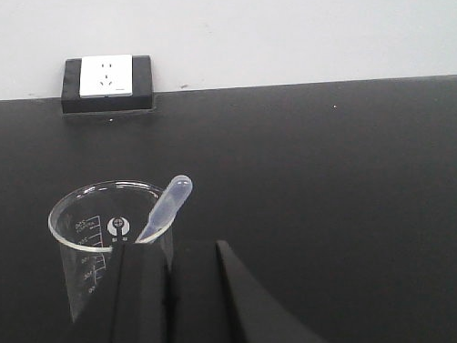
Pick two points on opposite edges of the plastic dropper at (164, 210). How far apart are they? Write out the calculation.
Real size ≈ 1.3 cm
Edges: (155, 205), (175, 217)
Apparent size = √((175 − 155)² + (217 − 205)²) = 23 px
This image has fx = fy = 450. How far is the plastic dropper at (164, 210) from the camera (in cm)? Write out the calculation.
Distance = focal length × real size / apparent size = 450 × 1.3 / 23 = 25.4 cm
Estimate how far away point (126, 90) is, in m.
0.718
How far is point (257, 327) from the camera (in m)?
0.082
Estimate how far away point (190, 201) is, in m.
0.460
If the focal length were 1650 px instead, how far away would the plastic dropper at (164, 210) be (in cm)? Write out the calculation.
Distance = focal length × real size / apparent size = 1650 × 1.3 / 23 = 93.3 cm
